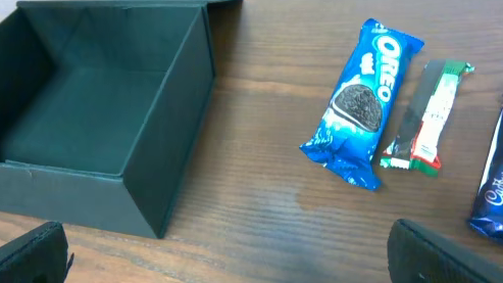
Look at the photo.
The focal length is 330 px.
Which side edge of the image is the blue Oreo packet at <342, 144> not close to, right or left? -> left
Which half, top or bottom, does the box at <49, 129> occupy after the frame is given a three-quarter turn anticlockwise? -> top
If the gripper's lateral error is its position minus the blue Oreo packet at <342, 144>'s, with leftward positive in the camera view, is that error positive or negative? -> positive
